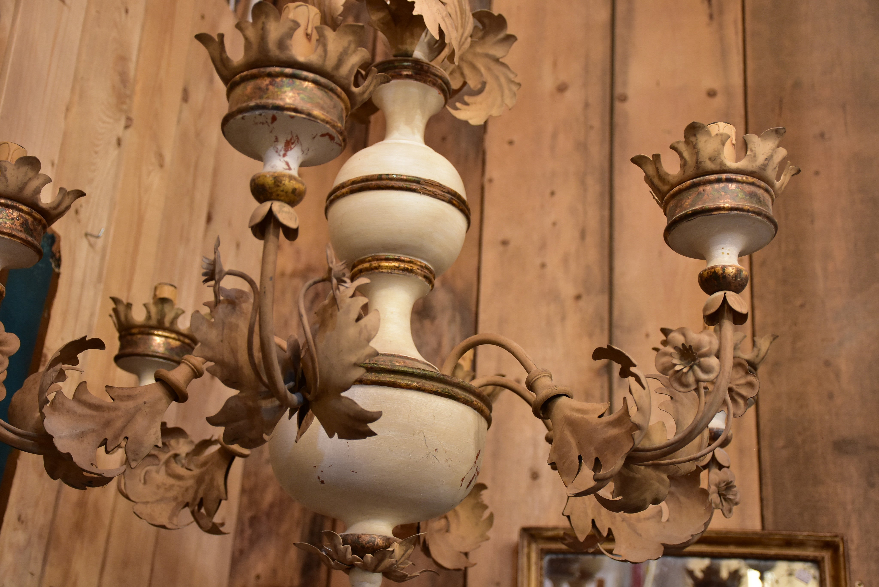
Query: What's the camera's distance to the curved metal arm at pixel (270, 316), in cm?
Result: Roughly 99.4cm from the viewpoint.
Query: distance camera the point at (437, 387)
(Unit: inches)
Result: It's roughly 44.8in from the lens.
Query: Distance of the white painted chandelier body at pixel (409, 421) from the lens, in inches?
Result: Roughly 43.9in.
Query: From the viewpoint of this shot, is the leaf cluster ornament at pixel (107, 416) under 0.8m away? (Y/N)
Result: N
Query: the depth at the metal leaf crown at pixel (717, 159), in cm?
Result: 115.0cm or so.
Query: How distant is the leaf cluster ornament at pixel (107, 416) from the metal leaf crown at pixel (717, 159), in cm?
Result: Roughly 53.7cm.
